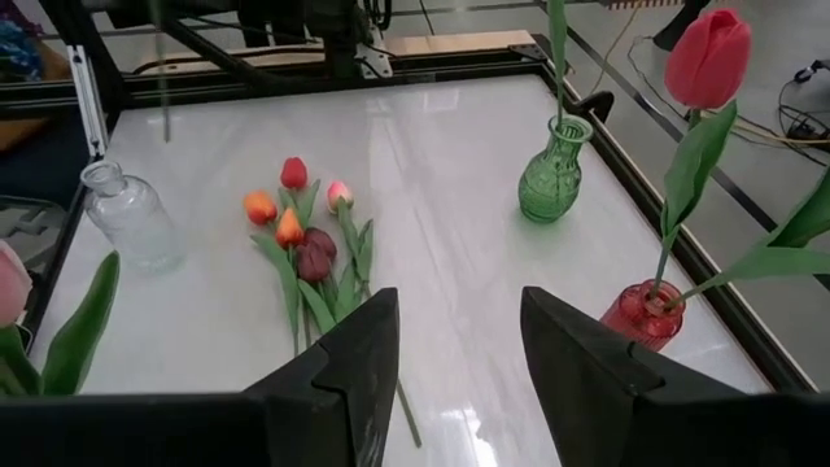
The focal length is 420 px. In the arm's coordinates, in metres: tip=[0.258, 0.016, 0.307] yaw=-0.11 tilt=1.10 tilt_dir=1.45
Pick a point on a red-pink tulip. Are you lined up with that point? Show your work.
Red-pink tulip: pixel (710, 56)
Spot straight below the gripper: below the picture
Gap right in the picture ≈ 0.116 m
Gap up in the picture ≈ 0.123 m
Picture right, in the arm's axes = (cos(yaw), sin(yaw)) = (cos(-0.11), sin(-0.11)) = (0.994, -0.110)
Picture up, in the arm's axes = (-sin(yaw), cos(yaw)) = (0.110, 0.994)
Move = gap right * picture right + gap up * picture up = 0.116 * (0.994, -0.110) + 0.123 * (0.110, 0.994) = (0.129, 0.110) m
New position = tip + move = (0.258, 0.016) + (0.129, 0.110) = (0.387, 0.126) m
Length of the move = sqrt(0.129^2 + 0.110^2) = 0.170 m
Lined up (within 0.02 m)? 0.170 >= 0.02, so no
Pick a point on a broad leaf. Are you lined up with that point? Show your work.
Broad leaf: pixel (698, 153)
Spot straight below the gripper: below the picture
Gap right in the picture ≈ 0.142 m
Gap up in the picture ≈ 0.128 m
Picture right, in the arm's axes = (cos(yaw), sin(yaw)) = (cos(-0.11), sin(-0.11)) = (0.994, -0.110)
Picture up, in the arm's axes = (-sin(yaw), cos(yaw)) = (0.110, 0.994)
Move = gap right * picture right + gap up * picture up = 0.142 * (0.994, -0.110) + 0.128 * (0.110, 0.994) = (0.155, 0.112) m
New position = tip + move = (0.258, 0.016) + (0.155, 0.112) = (0.413, 0.128) m
Length of the move = sqrt(0.155^2 + 0.112^2) = 0.191 m
Lined up (within 0.02 m)? 0.191 >= 0.02, so no
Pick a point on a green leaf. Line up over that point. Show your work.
Green leaf: pixel (75, 339)
Spot straight below the gripper: below the picture
Gap right in the picture ≈ -0.157 m
Gap up in the picture ≈ 0.025 m
Picture right, in the arm's axes = (cos(yaw), sin(yaw)) = (cos(-0.11), sin(-0.11)) = (0.994, -0.110)
Picture up, in the arm's axes = (-sin(yaw), cos(yaw)) = (0.110, 0.994)
Move = gap right * picture right + gap up * picture up = -0.157 * (0.994, -0.110) + 0.025 * (0.110, 0.994) = (-0.153, 0.042) m
New position = tip + move = (0.258, 0.016) + (-0.153, 0.042) = (0.105, 0.058) m
Length of the move = sqrt((-0.153)^2 + 0.042^2) = 0.159 m
Already lined up (within 0.02 m)? 0.159 >= 0.02, so no
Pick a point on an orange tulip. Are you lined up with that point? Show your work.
Orange tulip: pixel (289, 231)
Spot straight below the gripper: below the picture
Gap right in the picture ≈ -0.160 m
Gap up in the picture ≈ 0.270 m
Picture right, in the arm's axes = (cos(yaw), sin(yaw)) = (cos(-0.11), sin(-0.11)) = (0.994, -0.110)
Picture up, in the arm's axes = (-sin(yaw), cos(yaw)) = (0.110, 0.994)
Move = gap right * picture right + gap up * picture up = -0.160 * (0.994, -0.110) + 0.270 * (0.110, 0.994) = (-0.129, 0.286) m
New position = tip + move = (0.258, 0.016) + (-0.129, 0.286) = (0.129, 0.302) m
Length of the move = sqrt((-0.129)^2 + 0.286^2) = 0.314 m
Lined up (within 0.02 m)? 0.314 >= 0.02, so no
